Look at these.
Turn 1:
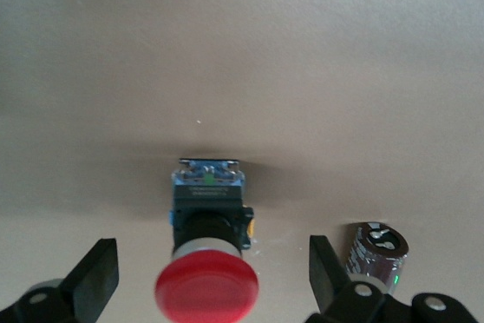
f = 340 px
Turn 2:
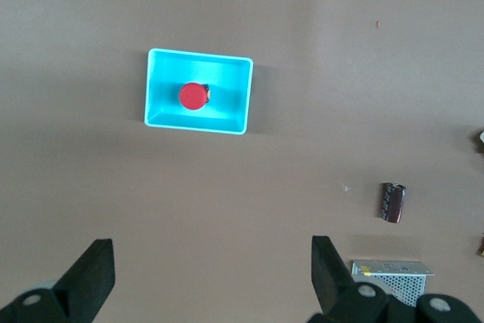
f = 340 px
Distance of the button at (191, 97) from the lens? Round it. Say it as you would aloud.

Eighteen inches

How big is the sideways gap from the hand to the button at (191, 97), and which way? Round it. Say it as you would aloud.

Two inches to the left

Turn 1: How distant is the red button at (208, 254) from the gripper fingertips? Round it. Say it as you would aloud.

Two inches

